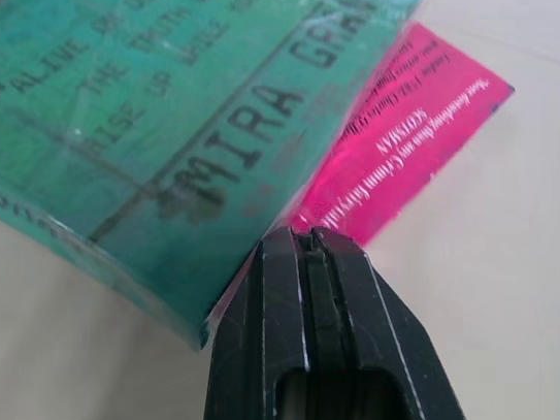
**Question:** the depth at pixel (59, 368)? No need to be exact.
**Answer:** 10 cm

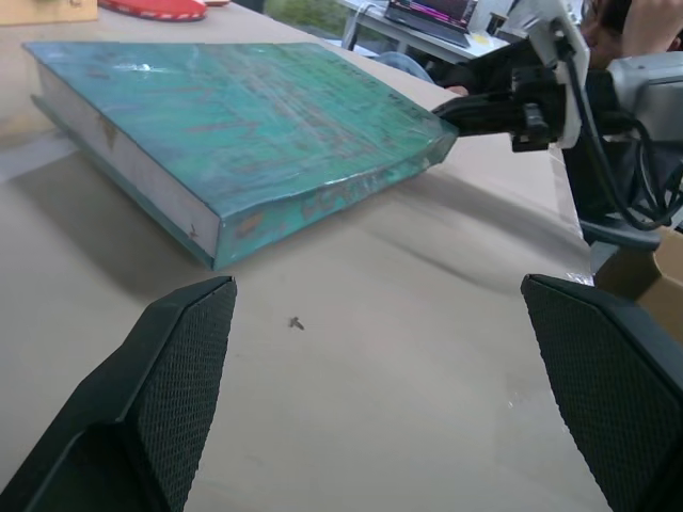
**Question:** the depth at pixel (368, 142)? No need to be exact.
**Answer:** 27 cm

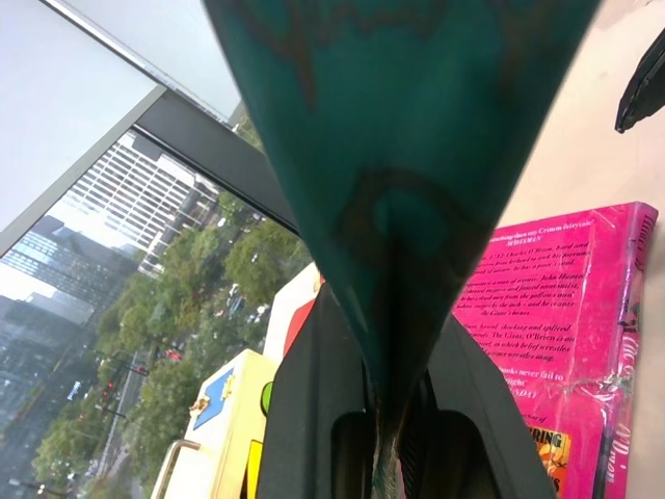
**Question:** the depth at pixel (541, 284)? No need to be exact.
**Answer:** 32 cm

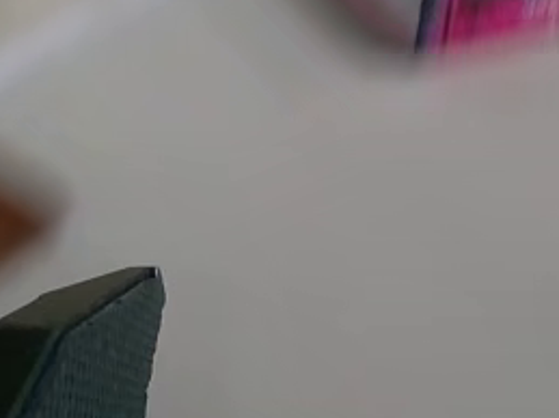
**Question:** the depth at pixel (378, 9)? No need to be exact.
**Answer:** 25 cm

